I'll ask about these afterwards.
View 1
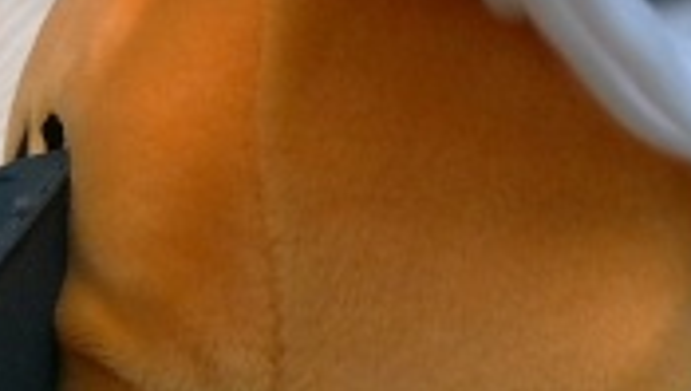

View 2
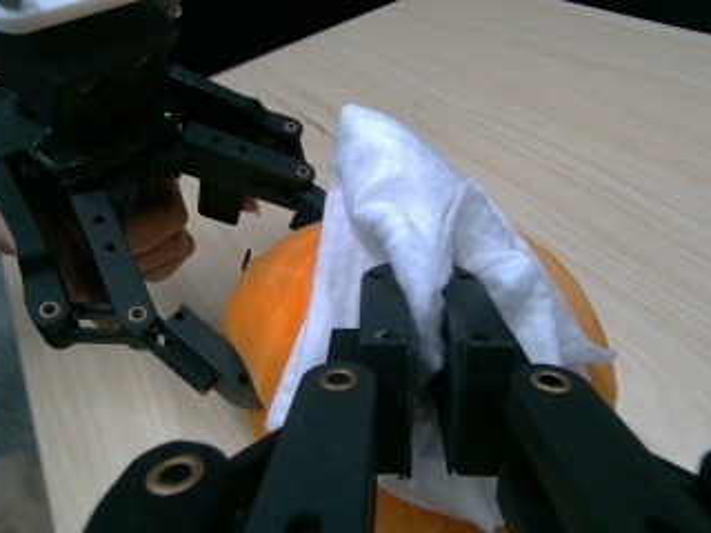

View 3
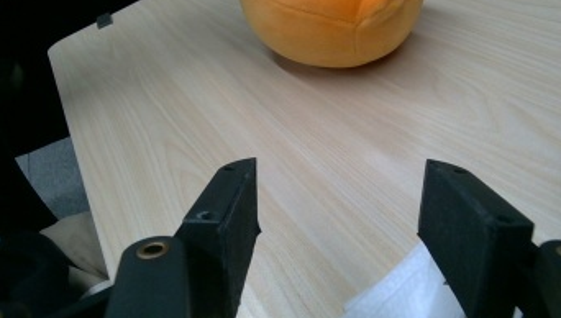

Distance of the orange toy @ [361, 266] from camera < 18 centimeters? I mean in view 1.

yes

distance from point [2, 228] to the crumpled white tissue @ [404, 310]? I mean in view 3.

49.3 centimeters

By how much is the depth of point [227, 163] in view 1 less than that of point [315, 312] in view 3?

9.3 centimeters

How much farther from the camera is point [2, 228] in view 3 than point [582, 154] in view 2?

11.6 centimeters

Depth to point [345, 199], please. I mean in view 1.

7.3 centimeters

